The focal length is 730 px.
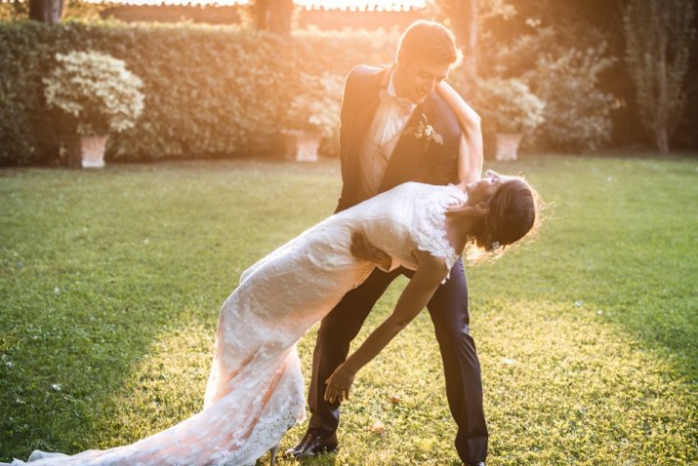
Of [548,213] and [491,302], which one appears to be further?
[548,213]

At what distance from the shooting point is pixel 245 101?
48.6 ft

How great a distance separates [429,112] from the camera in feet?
10.6

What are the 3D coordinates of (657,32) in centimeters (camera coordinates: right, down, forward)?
(712, -463, 1672)

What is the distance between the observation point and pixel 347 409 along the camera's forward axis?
395cm

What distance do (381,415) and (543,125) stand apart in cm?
1426

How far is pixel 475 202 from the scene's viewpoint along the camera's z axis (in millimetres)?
2952

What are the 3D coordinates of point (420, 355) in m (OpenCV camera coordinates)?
(0.47, 0.80, 4.74)

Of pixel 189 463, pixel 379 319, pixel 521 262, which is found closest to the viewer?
pixel 189 463

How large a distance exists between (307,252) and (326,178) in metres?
9.30

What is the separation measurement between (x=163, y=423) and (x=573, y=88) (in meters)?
15.3

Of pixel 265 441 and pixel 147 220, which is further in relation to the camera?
pixel 147 220

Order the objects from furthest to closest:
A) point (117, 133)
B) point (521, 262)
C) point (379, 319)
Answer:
1. point (117, 133)
2. point (521, 262)
3. point (379, 319)

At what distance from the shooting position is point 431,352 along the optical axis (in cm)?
481

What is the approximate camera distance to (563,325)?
5.33 m

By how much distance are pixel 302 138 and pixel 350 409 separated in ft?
36.8

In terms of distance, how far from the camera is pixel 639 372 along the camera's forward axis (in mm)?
4476

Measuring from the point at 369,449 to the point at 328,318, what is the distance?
672 millimetres

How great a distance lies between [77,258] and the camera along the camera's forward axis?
266 inches

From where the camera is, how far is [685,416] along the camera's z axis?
3.90 metres

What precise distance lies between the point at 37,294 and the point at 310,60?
1063 centimetres

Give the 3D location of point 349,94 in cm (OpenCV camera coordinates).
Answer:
(1, -64, 337)

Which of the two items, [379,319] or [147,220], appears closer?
[379,319]
